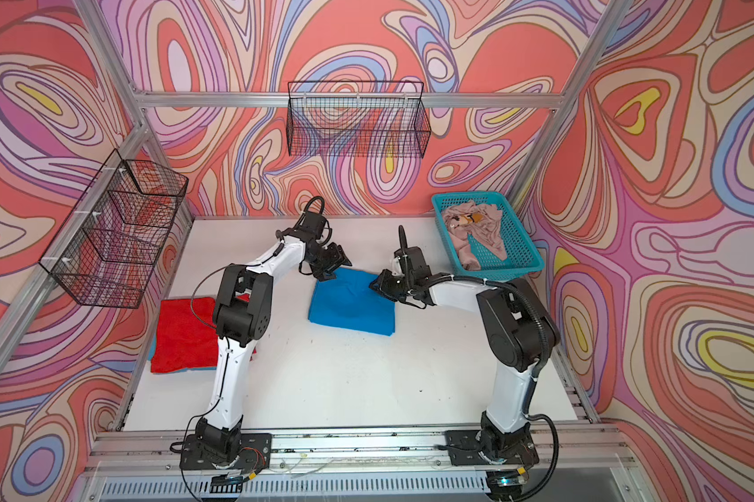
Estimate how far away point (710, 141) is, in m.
0.580
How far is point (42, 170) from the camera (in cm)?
64.1
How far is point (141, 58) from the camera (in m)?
0.854
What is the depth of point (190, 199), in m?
1.211
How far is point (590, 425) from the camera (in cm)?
82.0
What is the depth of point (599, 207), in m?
0.818
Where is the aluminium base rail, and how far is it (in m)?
(304, 466), 0.738 m
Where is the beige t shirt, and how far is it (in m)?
(483, 222), 1.168 m
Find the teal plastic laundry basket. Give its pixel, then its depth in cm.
(485, 236), 117.5 cm
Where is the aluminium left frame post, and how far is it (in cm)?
(35, 293), 58.5 cm
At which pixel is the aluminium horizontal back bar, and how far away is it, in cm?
(143, 100), 90.7 cm
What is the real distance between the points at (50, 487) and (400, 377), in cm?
76.8
